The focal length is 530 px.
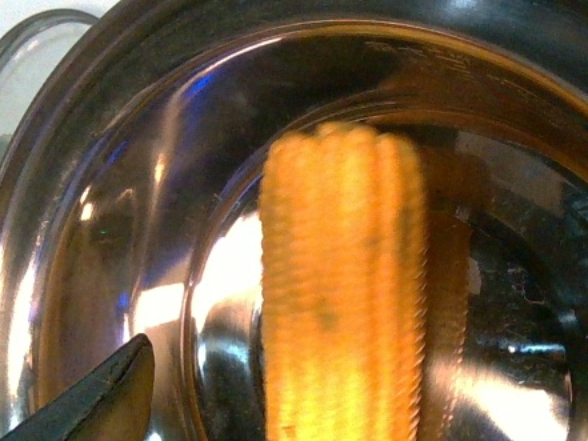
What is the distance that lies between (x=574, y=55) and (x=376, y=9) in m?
0.04

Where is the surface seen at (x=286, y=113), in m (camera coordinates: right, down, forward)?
(-0.002, -0.035, 0.175)

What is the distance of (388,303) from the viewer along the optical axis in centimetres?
14.5

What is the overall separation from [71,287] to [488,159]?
0.487 feet

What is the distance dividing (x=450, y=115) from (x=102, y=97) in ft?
0.33

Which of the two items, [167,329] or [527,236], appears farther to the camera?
[167,329]

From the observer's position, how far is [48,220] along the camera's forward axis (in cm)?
18.1

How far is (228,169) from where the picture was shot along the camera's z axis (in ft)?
0.66

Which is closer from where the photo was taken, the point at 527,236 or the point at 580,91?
the point at 580,91

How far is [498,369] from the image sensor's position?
0.17 meters

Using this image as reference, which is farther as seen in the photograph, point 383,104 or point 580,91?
point 383,104

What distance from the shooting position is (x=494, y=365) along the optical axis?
16.8 centimetres

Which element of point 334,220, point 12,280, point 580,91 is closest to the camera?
point 580,91

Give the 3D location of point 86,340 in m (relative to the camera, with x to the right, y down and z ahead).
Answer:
(-0.077, 0.045, 0.201)

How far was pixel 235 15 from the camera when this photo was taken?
0.442ft

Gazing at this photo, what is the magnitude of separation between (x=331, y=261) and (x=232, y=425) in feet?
0.37

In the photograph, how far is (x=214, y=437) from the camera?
22.2cm

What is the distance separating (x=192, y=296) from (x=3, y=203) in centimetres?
7.8

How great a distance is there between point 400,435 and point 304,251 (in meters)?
0.06

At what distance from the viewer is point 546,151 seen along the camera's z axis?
0.461 ft

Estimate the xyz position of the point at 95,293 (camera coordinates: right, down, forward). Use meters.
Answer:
(-0.073, 0.027, 0.200)

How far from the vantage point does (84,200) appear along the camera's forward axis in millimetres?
181

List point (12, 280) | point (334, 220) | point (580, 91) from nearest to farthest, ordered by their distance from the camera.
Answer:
point (580, 91), point (334, 220), point (12, 280)
